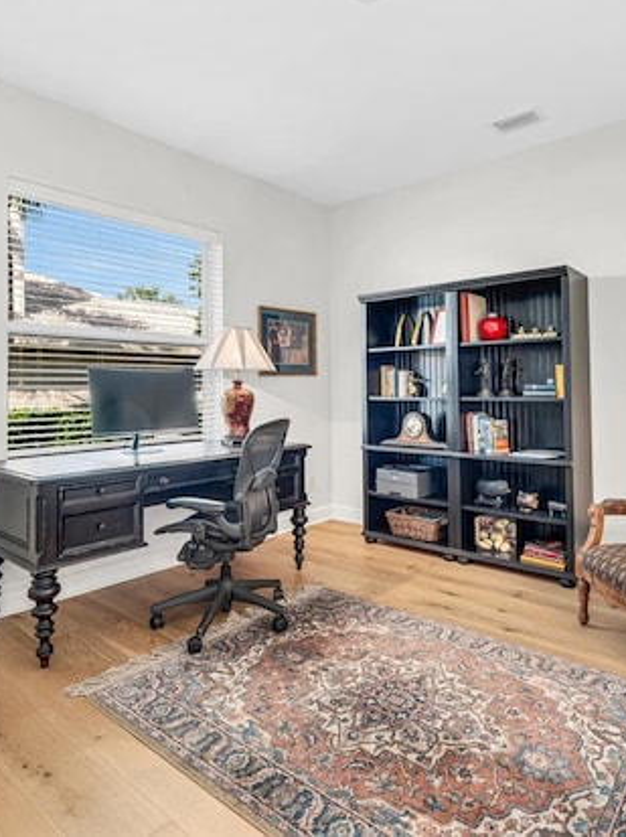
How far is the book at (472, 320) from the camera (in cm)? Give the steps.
Endpoints: (469, 292), (469, 343)
True size ≈ 34.2 cm
Size in the image = 343 − 292 = 51 px
Focal length ≈ 530 px
Distance = focal length × true size / size in the image = 530 × 34.2 / 51 = 355.4 cm
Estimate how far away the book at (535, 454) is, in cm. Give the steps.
Endpoints: (511, 454), (565, 454)
True size ≈ 33.1 cm
Size in the image = 565 − 511 = 54 px
Distance = focal length × true size / size in the image = 530 × 33.1 / 54 = 324.9 cm
